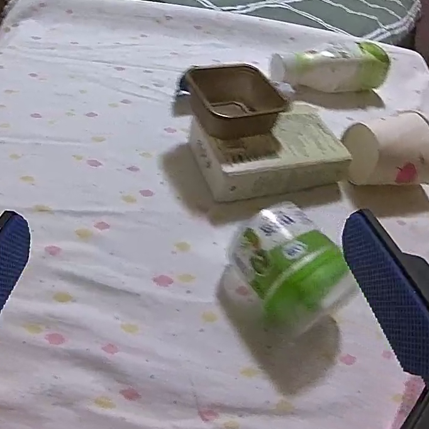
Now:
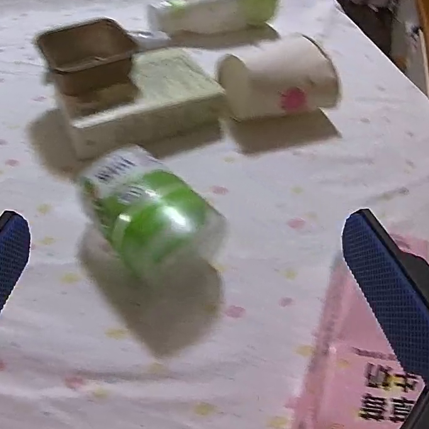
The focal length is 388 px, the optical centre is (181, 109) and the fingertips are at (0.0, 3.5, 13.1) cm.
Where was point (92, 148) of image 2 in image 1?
[233, 193]
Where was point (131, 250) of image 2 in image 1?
[285, 301]
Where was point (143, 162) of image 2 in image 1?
[301, 221]
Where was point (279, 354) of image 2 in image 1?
[379, 399]
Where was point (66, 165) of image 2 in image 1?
[203, 204]
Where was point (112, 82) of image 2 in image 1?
[256, 131]
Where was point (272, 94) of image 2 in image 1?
[392, 167]
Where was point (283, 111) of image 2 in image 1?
[395, 182]
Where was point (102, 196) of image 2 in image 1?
[264, 247]
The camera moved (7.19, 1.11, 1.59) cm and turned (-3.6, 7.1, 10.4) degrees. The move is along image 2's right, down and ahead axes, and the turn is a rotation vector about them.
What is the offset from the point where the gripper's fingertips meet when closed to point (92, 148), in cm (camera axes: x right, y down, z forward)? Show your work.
Match in image 1: (233, 193)
Lens distortion: small
Corrected for the turn = (233, 193) rotated by (3.6, -7.1, -10.4) degrees = (196, 161)
Disparity in x = 196 - 92 = 104 px
Pixels from centre = 196 - 181 = 15 px
Depth = (focal length · move right - pixels from centre · move ahead) / disparity = (388 · 7.19 - 15 · 1.59) / 104 = (2789.72 - 23.85) / 104 = 2765.87 / 104 = 26.6 cm
Right of the camera = (x - centre x) · depth / focal length = (92 - 181) · 26.6 / 388 = -6.1 cm
Down from the camera = (y - centre y) · depth / focal length = (148 - 109) · 26.6 / 388 = 2.7 cm
From the fingertips = (right, down, depth) - fingertips = (-6.1, 2.7, 26.6) - (0.0, 3.5, 13.1) = (-6.1, -0.8, 13.5) cm
Between the fingers? no
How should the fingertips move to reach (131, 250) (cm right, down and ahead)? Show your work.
Match in image 1: (285, 301)
Lens distortion: too large to triangulate
Depth ≈ 17.4 cm
Right of the camera ≈ -2.3 cm
Down from the camera ≈ 6.6 cm
From the fingertips = (right, down, depth) - fingertips = (-2.3, 6.6, 17.4) - (0.0, 3.5, 13.1) = (-2.3, 3.1, 4.3) cm
Between the fingers? no
